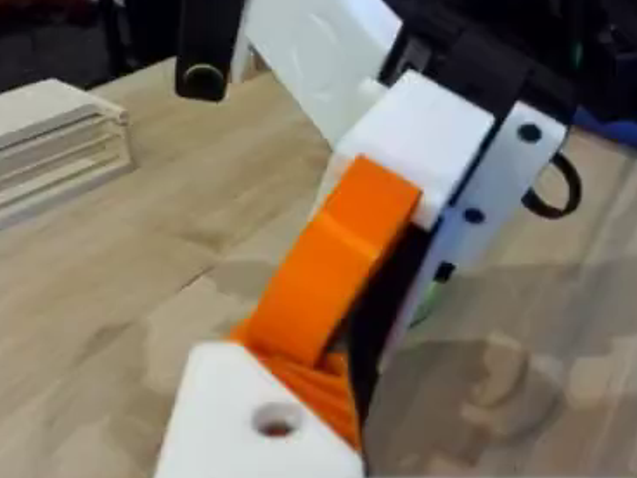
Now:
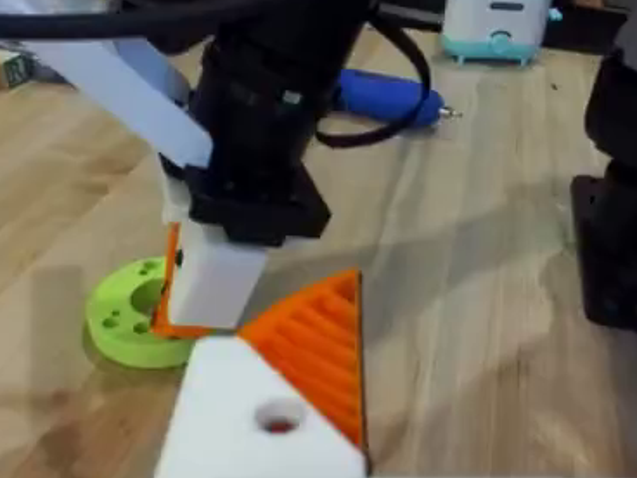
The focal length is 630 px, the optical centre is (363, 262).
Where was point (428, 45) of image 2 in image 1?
out of view
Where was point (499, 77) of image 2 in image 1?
out of view
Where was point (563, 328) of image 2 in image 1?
out of view
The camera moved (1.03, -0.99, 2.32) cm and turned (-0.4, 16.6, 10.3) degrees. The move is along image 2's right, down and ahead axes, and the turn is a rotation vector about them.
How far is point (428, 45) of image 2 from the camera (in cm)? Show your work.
In image 1: out of view, so can't triangulate
Estimated depth ≈ 86.6 cm
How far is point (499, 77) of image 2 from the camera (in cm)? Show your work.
In image 1: out of view, so can't triangulate
Estimated depth ≈ 79.5 cm
